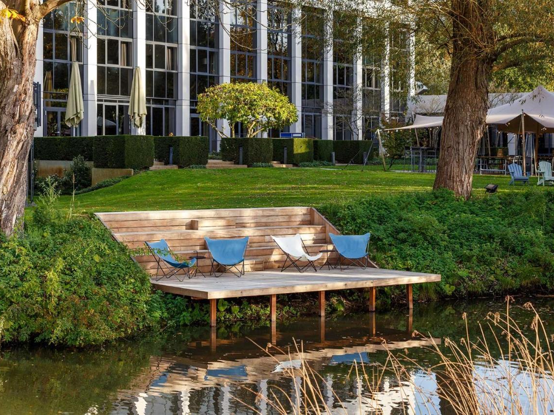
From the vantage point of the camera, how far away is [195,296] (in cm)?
1088

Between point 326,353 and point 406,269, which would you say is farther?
point 406,269

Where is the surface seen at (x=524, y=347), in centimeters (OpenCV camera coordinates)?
(173, 98, 581)

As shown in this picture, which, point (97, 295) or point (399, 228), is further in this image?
point (399, 228)

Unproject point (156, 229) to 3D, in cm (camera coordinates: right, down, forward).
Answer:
(-195, 35, 1341)

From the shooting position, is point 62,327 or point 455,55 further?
point 455,55

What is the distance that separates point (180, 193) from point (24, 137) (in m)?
8.04

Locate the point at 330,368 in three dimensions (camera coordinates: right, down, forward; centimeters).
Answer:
(60, 181, 935)

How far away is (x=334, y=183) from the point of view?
20.8 metres

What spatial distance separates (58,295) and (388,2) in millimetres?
10270

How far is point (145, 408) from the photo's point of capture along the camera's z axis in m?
7.69

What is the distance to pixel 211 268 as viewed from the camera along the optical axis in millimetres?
12883

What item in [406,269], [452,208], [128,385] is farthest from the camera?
[452,208]

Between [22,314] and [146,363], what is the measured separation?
5.77 feet

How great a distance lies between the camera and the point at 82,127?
1461 inches

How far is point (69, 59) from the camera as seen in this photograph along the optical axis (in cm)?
3601

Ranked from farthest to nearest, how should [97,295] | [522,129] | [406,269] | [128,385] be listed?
[522,129], [406,269], [97,295], [128,385]

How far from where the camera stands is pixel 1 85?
1137 centimetres

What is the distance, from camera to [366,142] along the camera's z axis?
3560cm

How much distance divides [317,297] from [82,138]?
16.5m

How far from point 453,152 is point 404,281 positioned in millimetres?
5943

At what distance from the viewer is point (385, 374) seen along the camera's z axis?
901 cm

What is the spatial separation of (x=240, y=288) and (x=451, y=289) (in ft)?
14.0
